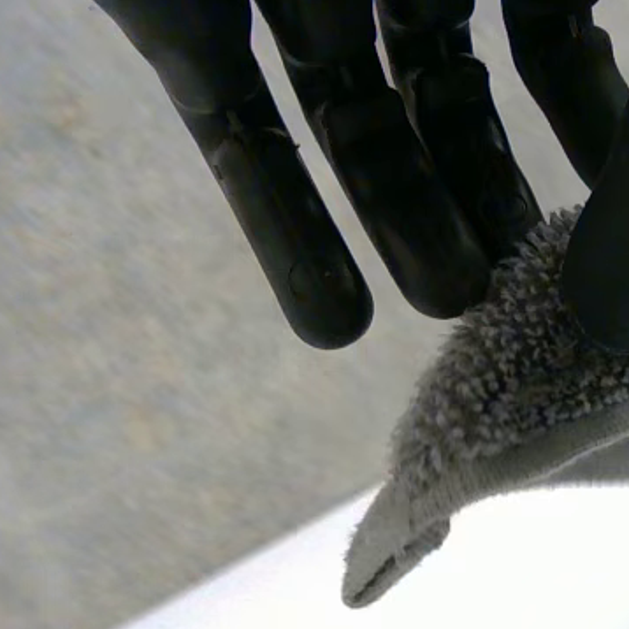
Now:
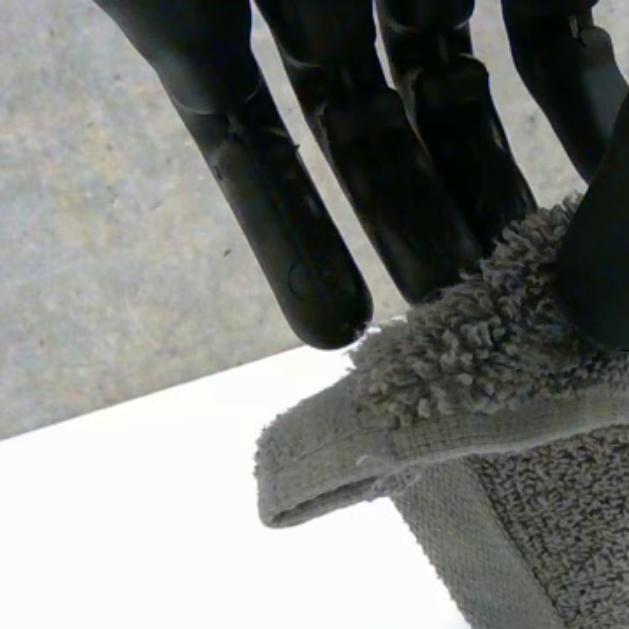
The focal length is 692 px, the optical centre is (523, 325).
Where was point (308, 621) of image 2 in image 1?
out of view
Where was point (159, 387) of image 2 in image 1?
[236, 559]
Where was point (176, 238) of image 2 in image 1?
[235, 421]
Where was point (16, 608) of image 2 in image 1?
out of view
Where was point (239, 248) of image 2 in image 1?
[291, 419]
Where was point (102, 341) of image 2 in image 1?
[181, 527]
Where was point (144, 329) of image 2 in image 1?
[217, 508]
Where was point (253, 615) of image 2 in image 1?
out of view
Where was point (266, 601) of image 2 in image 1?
out of view
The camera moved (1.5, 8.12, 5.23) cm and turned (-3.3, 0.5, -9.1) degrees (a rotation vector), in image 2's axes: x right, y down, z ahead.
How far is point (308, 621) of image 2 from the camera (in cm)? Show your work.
Match in image 1: out of view, so can't triangulate
Depth by eye ≈ 26.5 cm
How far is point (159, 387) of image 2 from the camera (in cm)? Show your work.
Match in image 1: (236, 559)
Lens distortion: small
Corrected for the turn = (236, 559) rotated by (3.3, -0.5, 9.1) degrees = (204, 469)
Shift in y = 469 - 387 = 82 px
Pixels from centre = 469 - 325 = 144 px
Depth = (focal length × move down - pixels from centre × move ahead) / shift = (692 × 8.12 - 144 × 5.23) / 82 = (5619.04 - 753.12) / 82 = 4865.92 / 82 = 59.3 cm
